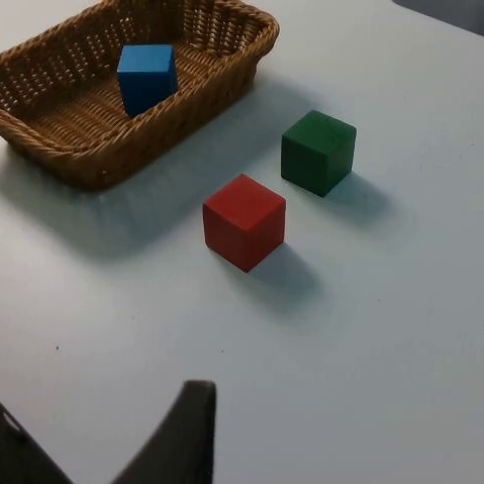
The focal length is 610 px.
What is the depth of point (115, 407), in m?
0.431
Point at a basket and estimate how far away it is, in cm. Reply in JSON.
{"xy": [170, 120], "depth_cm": 57.8}
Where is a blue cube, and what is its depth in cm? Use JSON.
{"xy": [147, 76], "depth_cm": 59.9}
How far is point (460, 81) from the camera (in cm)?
69.4
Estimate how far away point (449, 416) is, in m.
0.423
